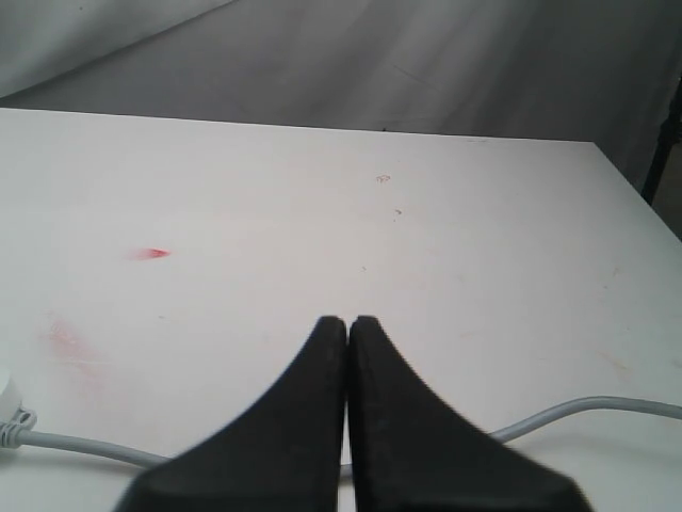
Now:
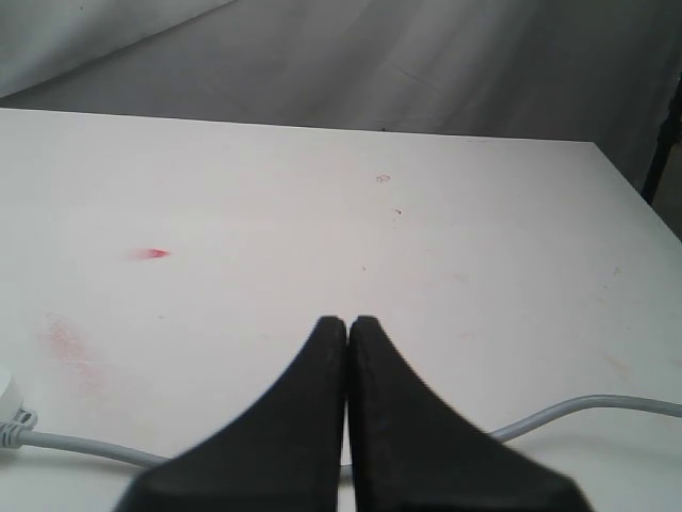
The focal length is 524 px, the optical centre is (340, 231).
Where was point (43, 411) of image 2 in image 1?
[42, 410]
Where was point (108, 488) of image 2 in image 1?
[108, 488]
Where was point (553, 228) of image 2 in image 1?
[554, 229]
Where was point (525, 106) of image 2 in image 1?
[525, 106]
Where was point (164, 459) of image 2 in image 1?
[165, 459]
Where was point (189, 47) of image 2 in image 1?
[189, 47]
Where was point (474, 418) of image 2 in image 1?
[475, 419]
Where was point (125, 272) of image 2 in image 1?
[125, 272]
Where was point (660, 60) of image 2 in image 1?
[660, 60]
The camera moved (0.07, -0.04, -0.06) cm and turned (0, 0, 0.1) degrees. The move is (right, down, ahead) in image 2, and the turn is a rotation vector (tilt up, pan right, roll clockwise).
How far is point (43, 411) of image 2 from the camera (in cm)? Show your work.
In image 1: (42, 410)
Lens distortion: small
Corrected for the turn = (42, 410) rotated by (0, 0, -0.1) degrees = (42, 411)
Shift in x = 42 − 43 = -1 px, too small to triangulate
Depth by eye ≈ 31.1 cm
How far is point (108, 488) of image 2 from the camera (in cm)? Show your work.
In image 1: (108, 488)
Lens distortion: small
Corrected for the turn = (108, 488) rotated by (0, 0, -0.1) degrees = (108, 488)
Shift in x = 108 − 108 = 0 px, too small to triangulate
Depth by eye ≈ 27.6 cm
